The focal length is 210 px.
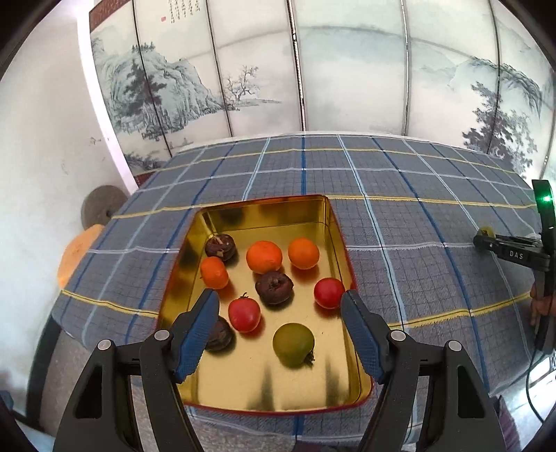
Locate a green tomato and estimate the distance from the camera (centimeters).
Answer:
(294, 344), 15.5 centimeters

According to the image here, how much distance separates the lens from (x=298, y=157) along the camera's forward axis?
46.6 centimetres

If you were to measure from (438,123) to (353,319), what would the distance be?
108.5 centimetres

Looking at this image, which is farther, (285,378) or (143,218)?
(143,218)

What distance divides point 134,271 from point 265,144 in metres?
0.46

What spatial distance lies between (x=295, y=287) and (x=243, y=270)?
67mm

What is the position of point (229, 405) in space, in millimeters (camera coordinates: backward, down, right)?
(-143, 153, -44)

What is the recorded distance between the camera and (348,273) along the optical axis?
0.606 feet

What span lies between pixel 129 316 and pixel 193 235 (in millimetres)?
142

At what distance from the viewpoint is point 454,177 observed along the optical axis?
14.14 inches

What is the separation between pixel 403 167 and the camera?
15.68 inches

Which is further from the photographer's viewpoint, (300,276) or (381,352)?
(300,276)

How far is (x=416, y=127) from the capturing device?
75.7 centimetres

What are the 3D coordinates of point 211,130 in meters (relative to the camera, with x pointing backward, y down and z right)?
(-1.144, -0.633, -0.408)

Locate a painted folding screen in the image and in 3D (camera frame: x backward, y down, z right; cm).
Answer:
[313, 70], at (-69.6, -69.7, 14.5)

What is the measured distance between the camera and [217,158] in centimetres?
53.1

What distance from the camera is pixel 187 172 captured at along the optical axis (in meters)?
0.49

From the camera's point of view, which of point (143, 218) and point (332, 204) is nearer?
point (332, 204)

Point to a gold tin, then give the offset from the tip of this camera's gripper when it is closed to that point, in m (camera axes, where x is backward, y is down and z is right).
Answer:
(344, 250), offset (-0.065, -0.020, 0.062)

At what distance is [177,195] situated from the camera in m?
0.41

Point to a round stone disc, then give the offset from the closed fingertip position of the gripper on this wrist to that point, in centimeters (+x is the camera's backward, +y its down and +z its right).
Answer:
[103, 205], offset (-102.6, -24.9, -128.4)
